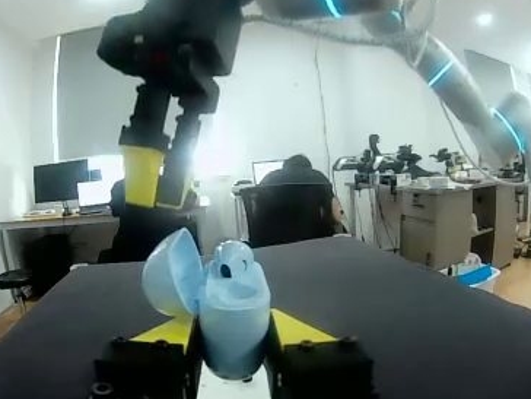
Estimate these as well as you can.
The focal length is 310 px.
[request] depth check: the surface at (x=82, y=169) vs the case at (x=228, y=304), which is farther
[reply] The surface at (x=82, y=169), it's more distant.
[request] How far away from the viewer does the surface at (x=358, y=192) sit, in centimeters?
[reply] Roughly 260.4 cm from the viewpoint.
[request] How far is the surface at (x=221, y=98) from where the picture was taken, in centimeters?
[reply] It's 263.2 cm away.
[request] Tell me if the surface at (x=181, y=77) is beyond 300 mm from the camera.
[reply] no
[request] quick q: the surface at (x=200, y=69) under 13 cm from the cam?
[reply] no
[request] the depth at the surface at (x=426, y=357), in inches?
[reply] Roughly 9.5 in.
